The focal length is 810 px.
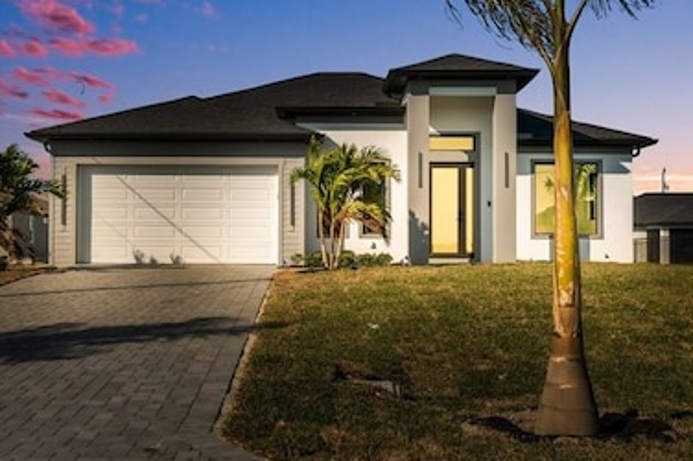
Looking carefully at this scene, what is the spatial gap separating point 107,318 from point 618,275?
921 centimetres

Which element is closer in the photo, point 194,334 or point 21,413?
point 21,413

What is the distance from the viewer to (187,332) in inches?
456

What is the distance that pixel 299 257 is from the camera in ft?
62.6

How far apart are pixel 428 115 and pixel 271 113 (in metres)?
4.35

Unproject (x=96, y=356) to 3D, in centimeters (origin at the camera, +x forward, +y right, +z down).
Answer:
(1007, -313, 158)

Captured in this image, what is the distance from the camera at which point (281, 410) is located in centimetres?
749

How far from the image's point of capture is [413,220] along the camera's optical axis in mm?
20229

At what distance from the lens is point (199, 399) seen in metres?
7.98

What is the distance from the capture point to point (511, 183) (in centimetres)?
2021

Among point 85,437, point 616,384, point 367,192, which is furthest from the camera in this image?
point 367,192

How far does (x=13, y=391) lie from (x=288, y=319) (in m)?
4.80

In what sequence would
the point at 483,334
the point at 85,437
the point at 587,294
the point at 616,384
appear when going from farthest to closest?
the point at 587,294
the point at 483,334
the point at 616,384
the point at 85,437

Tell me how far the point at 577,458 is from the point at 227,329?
667 cm

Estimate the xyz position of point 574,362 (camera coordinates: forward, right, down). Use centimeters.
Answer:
(675, 187, 109)

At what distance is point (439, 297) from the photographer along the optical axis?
13539mm

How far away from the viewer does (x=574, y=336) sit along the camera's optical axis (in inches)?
268

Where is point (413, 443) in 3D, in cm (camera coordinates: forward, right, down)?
(648, 53, 169)

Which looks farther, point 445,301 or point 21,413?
point 445,301

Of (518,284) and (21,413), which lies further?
(518,284)

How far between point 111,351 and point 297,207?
33.3 ft

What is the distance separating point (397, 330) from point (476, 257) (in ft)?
31.9

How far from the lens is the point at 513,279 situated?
15.0 meters
